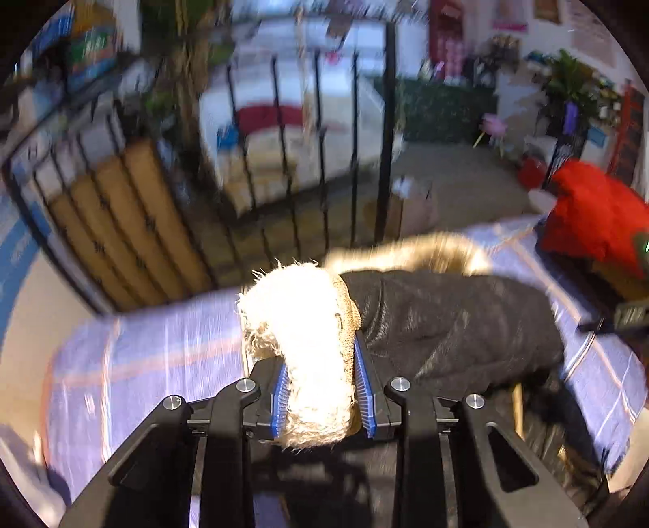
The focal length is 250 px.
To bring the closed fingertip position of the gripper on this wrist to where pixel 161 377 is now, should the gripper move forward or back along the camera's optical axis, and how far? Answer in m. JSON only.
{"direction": "forward", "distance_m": 0.169}

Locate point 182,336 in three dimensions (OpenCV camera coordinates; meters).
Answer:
(-0.231, 0.101, 0.352)

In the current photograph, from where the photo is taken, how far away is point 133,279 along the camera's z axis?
724mm

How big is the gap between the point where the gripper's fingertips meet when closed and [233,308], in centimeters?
29.9

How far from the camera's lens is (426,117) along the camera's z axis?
6.932 ft

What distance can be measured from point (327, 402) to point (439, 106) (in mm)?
2996

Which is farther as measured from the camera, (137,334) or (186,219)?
(186,219)

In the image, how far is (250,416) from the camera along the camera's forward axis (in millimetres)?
65

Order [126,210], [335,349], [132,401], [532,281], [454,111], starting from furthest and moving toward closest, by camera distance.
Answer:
[454,111], [126,210], [532,281], [132,401], [335,349]

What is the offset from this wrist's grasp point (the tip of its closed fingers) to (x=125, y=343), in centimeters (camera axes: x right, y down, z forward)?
(-36.4, 9.3, 20.7)

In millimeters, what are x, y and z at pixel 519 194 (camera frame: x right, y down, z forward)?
(1774, -718, 1651)

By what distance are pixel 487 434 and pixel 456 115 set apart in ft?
10.44

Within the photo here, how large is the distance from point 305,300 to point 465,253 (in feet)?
1.00

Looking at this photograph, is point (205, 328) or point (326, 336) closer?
point (326, 336)

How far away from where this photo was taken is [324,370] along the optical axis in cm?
9.4

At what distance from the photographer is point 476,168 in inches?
77.75

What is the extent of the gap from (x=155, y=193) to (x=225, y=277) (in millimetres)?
593

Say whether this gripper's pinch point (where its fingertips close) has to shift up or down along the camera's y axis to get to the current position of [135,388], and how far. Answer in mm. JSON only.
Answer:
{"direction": "down", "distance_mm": 148}

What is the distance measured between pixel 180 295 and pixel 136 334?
560 millimetres

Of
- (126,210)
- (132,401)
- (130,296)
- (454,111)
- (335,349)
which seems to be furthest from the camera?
(454,111)

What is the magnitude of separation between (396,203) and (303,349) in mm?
1144

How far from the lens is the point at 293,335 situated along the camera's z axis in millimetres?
101

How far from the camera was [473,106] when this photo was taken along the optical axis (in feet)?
6.83

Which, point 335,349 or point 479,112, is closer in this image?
point 335,349

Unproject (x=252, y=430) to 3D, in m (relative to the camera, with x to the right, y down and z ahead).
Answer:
(-0.021, 0.046, 0.062)

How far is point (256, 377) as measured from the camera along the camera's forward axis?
84mm

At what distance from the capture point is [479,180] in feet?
5.88
